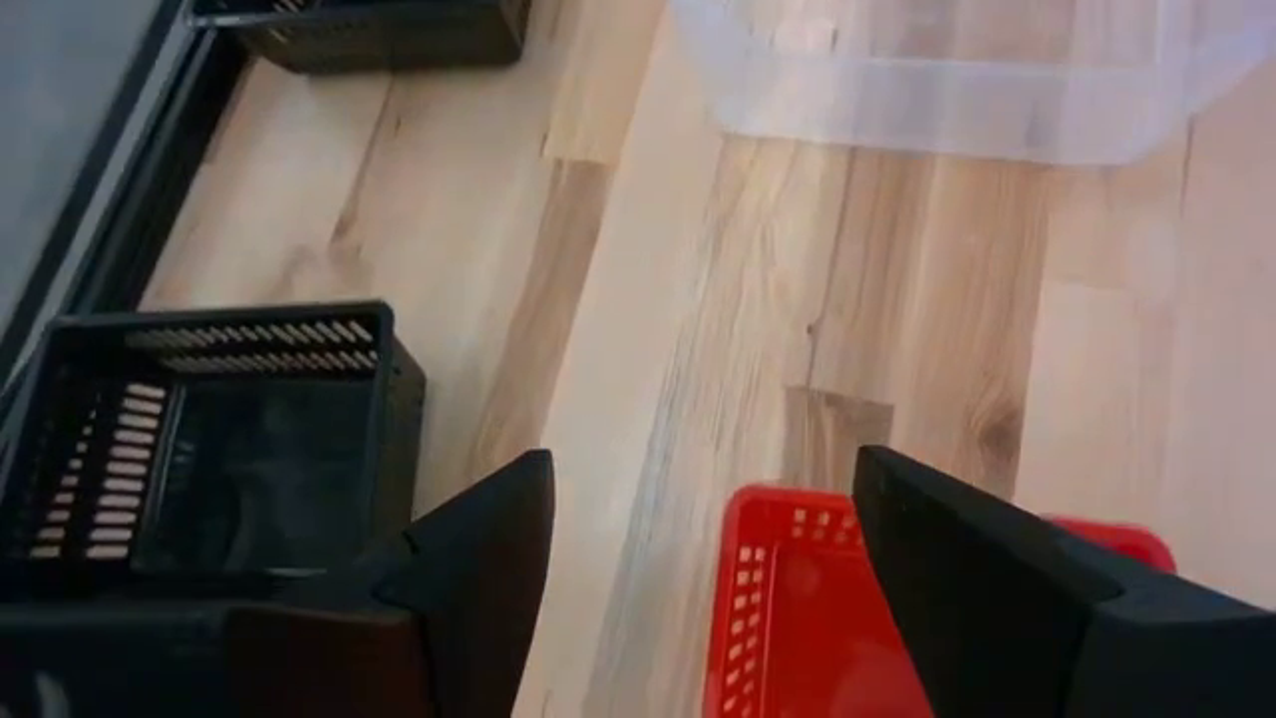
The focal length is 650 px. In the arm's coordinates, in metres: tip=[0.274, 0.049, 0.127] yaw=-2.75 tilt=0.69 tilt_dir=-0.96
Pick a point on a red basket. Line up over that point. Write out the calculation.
Red basket: pixel (808, 657)
Going straight down, the gripper lands at: (730, 519)
Gap right in the image: about 0.021 m
Gap up in the image: about -0.042 m
Image right, in the arm's axes = (cos(yaw), sin(yaw)) = (cos(-2.75), sin(-2.75)) = (-0.924, -0.382)
Image up, in the arm's axes = (-sin(yaw), cos(yaw)) = (0.382, -0.924)
Move = gap right * image right + gap up * image up = 0.021 * (-0.924, -0.382) + (-0.042) * (0.382, -0.924) = (-0.035, 0.031) m
Target = tip + move = (0.274, 0.049) + (-0.035, 0.031) = (0.239, 0.080) m
Length of the move = sqrt((-0.035)^2 + 0.031^2) = 0.047 m
Lined up to begin with (within 0.02 m)? 0.047 >= 0.02, so no
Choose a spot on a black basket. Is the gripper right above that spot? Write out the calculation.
Black basket: pixel (316, 36)
Going straight down, the gripper lands at: (730, 519)
Gap right in the image: about -0.180 m
Gap up in the image: about 0.220 m
Image right, in the arm's axes = (cos(yaw), sin(yaw)) = (cos(-2.75), sin(-2.75)) = (-0.924, -0.382)
Image up, in the arm's axes = (-sin(yaw), cos(yaw)) = (0.382, -0.924)
Move = gap right * image right + gap up * image up = -0.180 * (-0.924, -0.382) + 0.220 * (0.382, -0.924) = (0.250, -0.135) m
Target = tip + move = (0.274, 0.049) + (0.250, -0.135) = (0.524, -0.086) m
Length of the move = sqrt(0.250^2 + (-0.135)^2) = 0.284 m
Lined up (within 0.02 m)? 0.284 >= 0.02, so no
